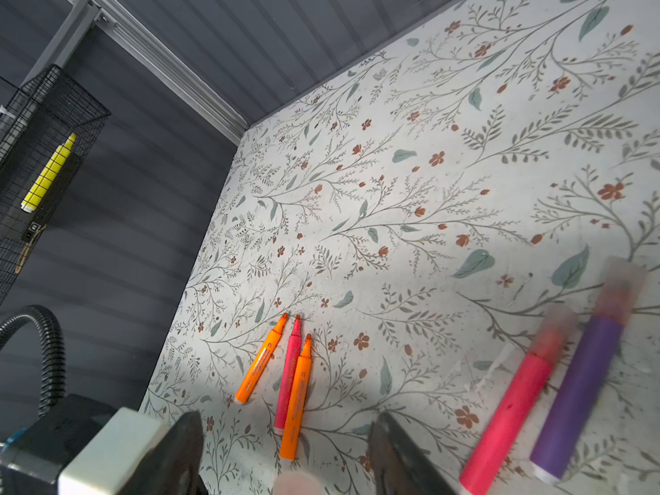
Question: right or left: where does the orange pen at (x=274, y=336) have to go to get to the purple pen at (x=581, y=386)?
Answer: right

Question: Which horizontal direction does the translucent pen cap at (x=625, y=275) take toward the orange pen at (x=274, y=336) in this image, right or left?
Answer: left

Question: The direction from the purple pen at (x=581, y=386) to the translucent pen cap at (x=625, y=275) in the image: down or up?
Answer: up

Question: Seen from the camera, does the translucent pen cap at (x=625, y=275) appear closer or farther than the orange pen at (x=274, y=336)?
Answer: closer

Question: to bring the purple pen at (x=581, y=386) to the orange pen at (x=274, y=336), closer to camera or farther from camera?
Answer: farther

